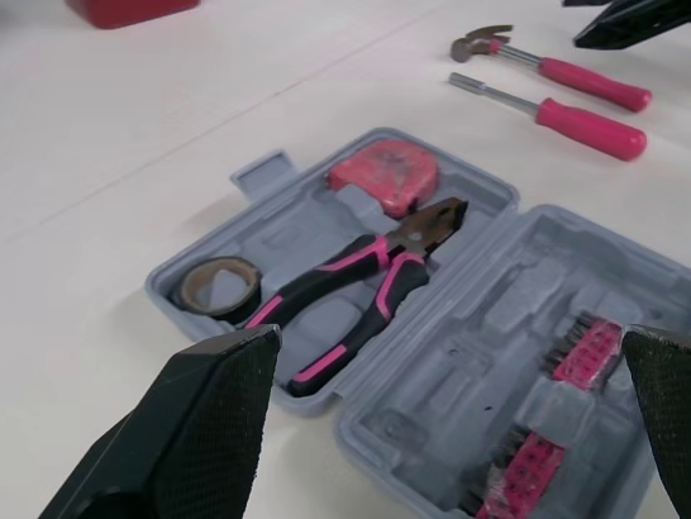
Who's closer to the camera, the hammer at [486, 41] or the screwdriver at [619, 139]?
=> the screwdriver
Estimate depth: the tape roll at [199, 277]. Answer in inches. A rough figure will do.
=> 10 in
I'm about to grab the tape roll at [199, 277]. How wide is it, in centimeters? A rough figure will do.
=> 4 cm
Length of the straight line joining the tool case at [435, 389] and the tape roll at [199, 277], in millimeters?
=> 140 mm
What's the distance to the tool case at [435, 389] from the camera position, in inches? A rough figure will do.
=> 9 in
